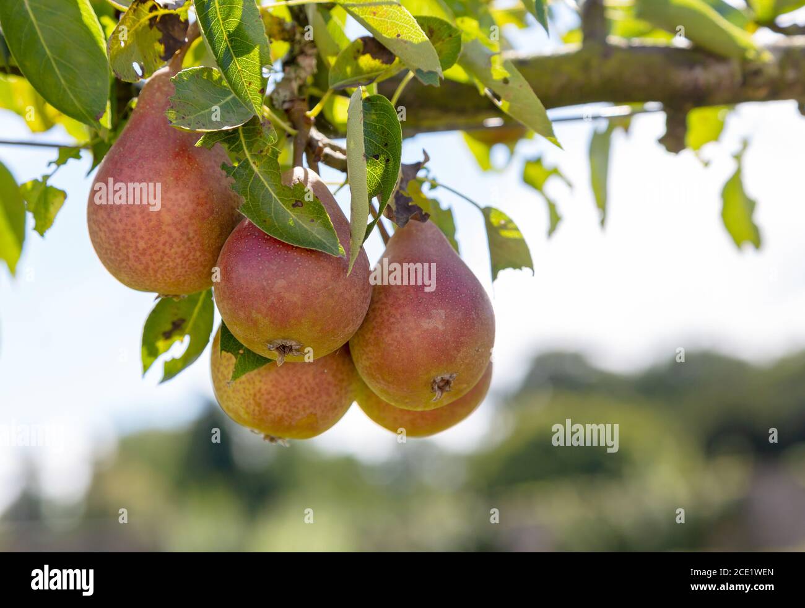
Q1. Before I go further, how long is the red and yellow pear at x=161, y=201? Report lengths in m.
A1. 0.095 metres.

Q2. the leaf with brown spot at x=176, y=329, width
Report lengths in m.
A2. 0.033 metres.

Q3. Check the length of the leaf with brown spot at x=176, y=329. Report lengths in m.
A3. 0.055 metres.

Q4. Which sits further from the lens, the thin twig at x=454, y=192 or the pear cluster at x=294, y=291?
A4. The thin twig.

